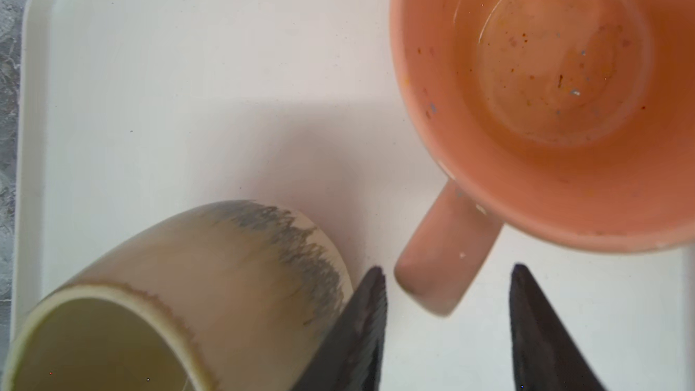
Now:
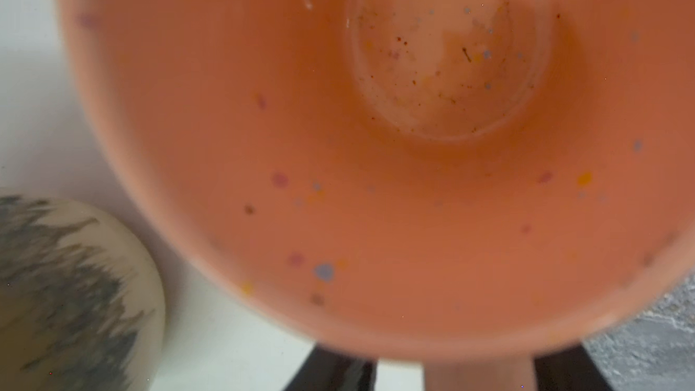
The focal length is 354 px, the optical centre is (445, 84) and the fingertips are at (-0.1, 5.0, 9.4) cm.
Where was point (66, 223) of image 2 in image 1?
[306, 227]
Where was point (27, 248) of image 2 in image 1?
[293, 242]
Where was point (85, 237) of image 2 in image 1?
[316, 239]
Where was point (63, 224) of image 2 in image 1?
[305, 228]
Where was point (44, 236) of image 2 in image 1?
[299, 234]
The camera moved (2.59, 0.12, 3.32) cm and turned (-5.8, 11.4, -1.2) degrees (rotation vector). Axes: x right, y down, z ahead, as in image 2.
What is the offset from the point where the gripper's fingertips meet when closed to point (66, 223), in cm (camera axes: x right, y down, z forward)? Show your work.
Match in image 1: (306, 227)
Lens distortion: small
Corrected for the turn = (306, 227) rotated by (5.8, -11.4, 1.2) degrees = (221, 195)
Parallax in x = 221 - 66 = 155 px
Pixels from centre = 221 - 445 = -224 px
Depth = (focal length × move right - pixels from centre × move ahead) / parallax = (354 × 2.59 - (-224) × 3.32) / 155 = (916.86 - (-743.68)) / 155 = 1660.54 / 155 = 10.7 cm
Right of the camera ≈ -11.5 cm
Down from the camera ≈ 4.0 cm
From the fingertips = (right, down, depth) - fingertips = (-11.5, 4.0, 10.7) - (-0.1, 5.0, 9.4) = (-11.4, -1.0, 1.3) cm
Would the fingertips close on that exact spot? no
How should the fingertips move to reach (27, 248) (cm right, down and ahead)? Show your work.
Match in image 1: (293, 242)
Lens distortion: small
Corrected for the turn = (293, 242) rotated by (5.8, -11.4, 1.2) degrees = (206, 212)
Parallax in x = 206 - 27 = 179 px
Pixels from centre = 206 - 445 = -239 px
Depth = (focal length × move right - pixels from centre × move ahead) / parallax = (354 × 2.59 - (-239) × 3.32) / 179 = (916.86 - (-793.48)) / 179 = 1710.34 / 179 = 9.6 cm
Right of the camera ≈ -11.4 cm
Down from the camera ≈ 4.2 cm
From the fingertips = (right, down, depth) - fingertips = (-11.4, 4.2, 9.6) - (-0.1, 5.0, 9.4) = (-11.3, -0.8, 0.2) cm
Would the fingertips close on that exact spot? no
